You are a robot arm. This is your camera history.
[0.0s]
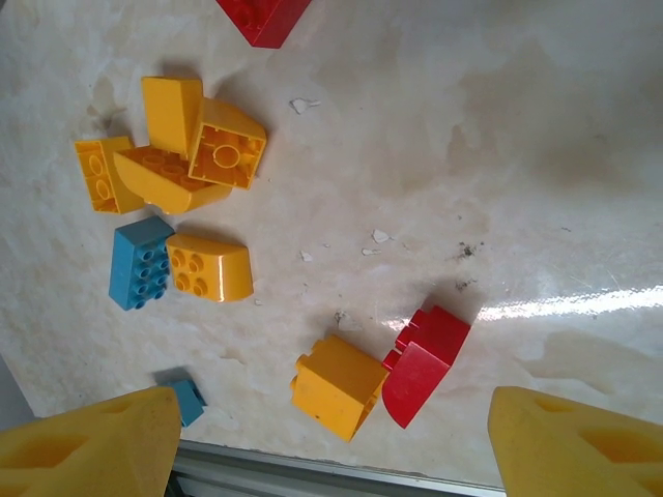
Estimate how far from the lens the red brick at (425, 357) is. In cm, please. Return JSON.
{"value_cm": 16.7}
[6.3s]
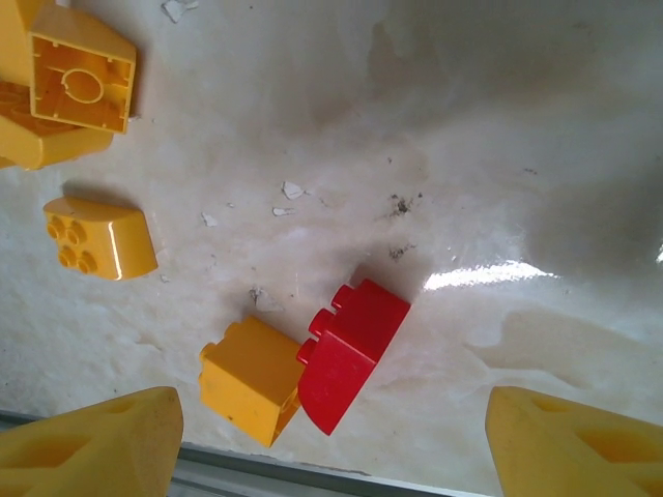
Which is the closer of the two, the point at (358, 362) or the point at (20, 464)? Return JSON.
{"value": "point at (20, 464)"}
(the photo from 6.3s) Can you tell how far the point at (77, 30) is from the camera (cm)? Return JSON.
{"value_cm": 14.2}
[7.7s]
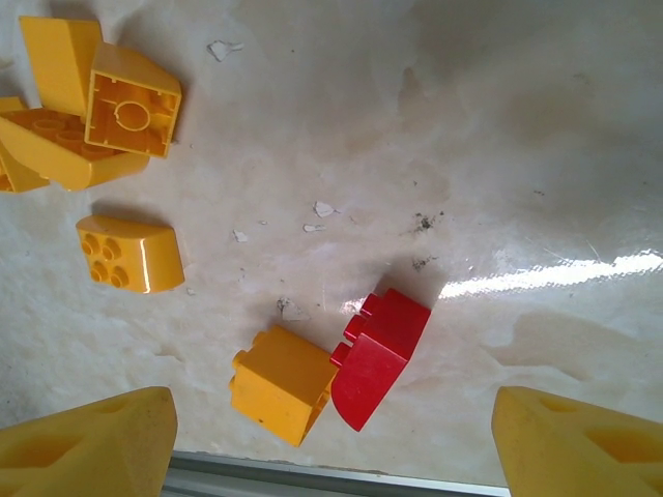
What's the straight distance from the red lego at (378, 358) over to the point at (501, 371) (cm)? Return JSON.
{"value_cm": 5.4}
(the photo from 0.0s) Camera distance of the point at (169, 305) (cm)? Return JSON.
{"value_cm": 31.4}
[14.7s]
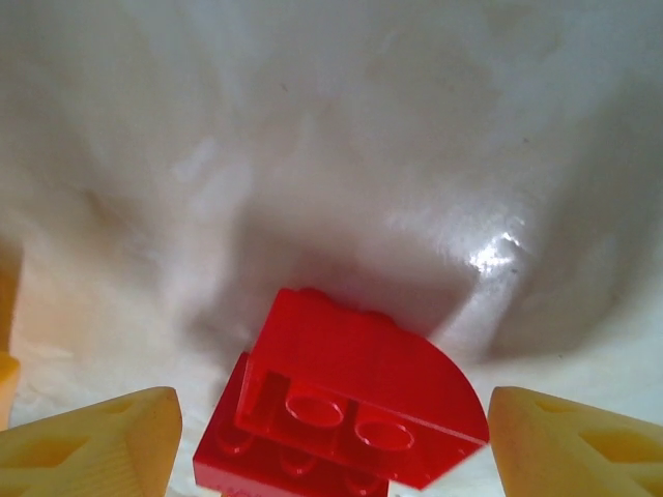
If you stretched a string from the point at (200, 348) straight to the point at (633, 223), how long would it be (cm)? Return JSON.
{"value_cm": 11.2}
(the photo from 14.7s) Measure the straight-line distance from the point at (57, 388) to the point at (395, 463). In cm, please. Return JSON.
{"value_cm": 15.4}
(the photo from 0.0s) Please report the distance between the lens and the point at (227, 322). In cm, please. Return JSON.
{"value_cm": 28.3}
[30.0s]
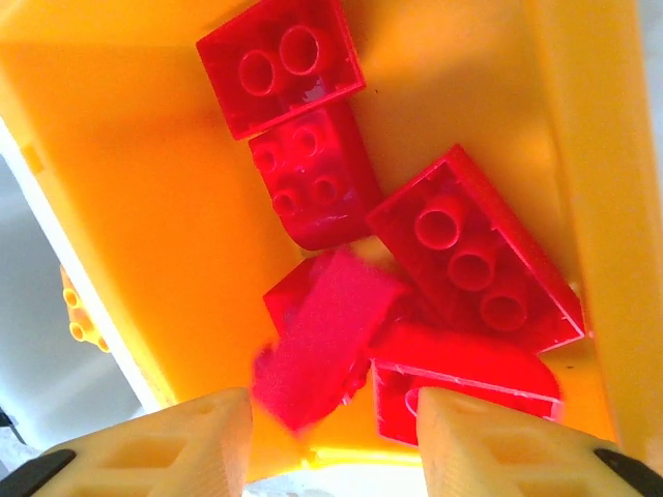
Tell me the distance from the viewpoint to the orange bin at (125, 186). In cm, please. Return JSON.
{"value_cm": 10.9}
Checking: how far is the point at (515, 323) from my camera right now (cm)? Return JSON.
{"value_cm": 11.5}
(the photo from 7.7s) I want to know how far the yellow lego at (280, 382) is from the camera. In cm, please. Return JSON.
{"value_cm": 17.5}
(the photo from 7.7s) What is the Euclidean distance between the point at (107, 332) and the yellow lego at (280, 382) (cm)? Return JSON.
{"value_cm": 17.2}
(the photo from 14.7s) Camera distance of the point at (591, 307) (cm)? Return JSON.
{"value_cm": 8.0}
